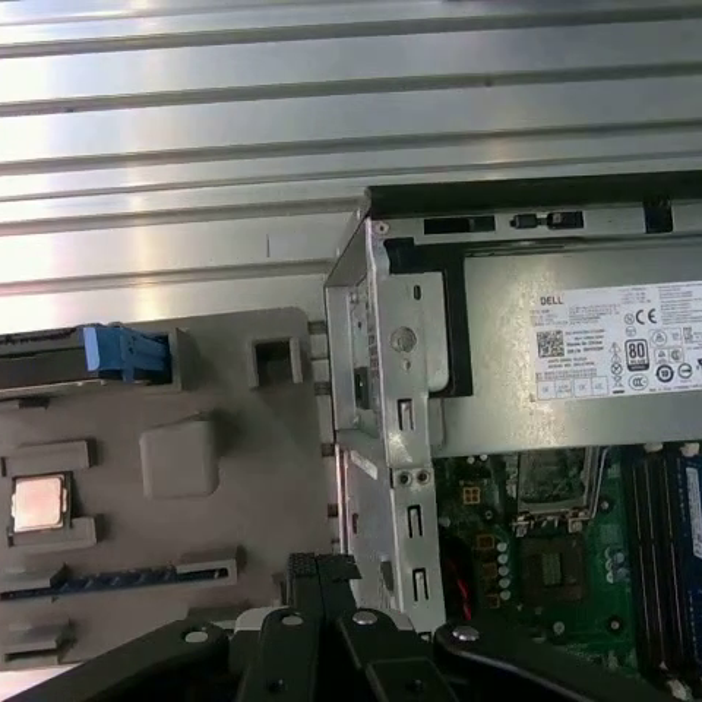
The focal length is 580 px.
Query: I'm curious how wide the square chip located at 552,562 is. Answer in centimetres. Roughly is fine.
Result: ~4 cm.
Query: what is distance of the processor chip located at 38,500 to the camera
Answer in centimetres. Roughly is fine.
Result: ~36 cm.
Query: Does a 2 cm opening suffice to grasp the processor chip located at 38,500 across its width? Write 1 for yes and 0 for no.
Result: 0
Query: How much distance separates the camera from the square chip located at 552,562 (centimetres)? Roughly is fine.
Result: ~36 cm.
